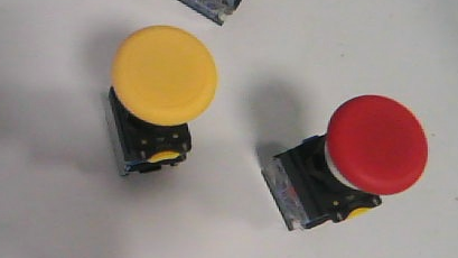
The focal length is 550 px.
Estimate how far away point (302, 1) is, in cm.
31.1
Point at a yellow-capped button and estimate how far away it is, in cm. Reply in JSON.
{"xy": [165, 77], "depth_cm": 20.4}
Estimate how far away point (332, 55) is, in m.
0.305
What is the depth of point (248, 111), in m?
0.287
